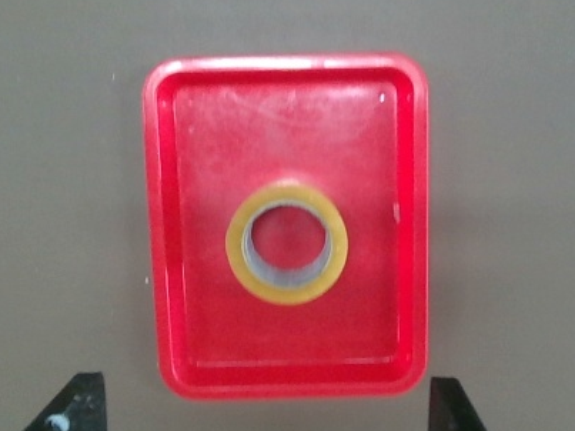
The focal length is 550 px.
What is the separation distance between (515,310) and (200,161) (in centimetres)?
35.5

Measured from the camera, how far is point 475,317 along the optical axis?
566 mm

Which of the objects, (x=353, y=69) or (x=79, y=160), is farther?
(x=79, y=160)

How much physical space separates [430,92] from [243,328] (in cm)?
30.4

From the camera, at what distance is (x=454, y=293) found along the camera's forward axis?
56.3 centimetres

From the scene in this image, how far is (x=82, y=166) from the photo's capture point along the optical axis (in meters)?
0.554

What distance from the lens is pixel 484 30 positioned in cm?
51.6

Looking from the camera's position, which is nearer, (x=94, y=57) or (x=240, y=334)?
(x=94, y=57)

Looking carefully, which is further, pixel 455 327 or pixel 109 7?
pixel 455 327

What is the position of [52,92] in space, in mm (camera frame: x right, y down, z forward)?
(-230, -121, 542)

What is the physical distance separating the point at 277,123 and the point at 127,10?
0.179m

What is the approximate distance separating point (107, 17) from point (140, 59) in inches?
1.95

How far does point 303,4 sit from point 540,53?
23.4cm

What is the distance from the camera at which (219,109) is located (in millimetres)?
538

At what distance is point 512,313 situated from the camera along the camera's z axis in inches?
22.21

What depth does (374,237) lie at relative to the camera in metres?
0.556

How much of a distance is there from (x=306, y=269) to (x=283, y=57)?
206 mm

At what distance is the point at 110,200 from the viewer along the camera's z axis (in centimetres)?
55.9

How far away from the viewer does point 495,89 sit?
525 mm

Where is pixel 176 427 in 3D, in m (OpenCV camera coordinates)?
(-0.118, 0.224, 0.599)

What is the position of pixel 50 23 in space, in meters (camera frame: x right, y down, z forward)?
(-0.228, -0.185, 0.530)
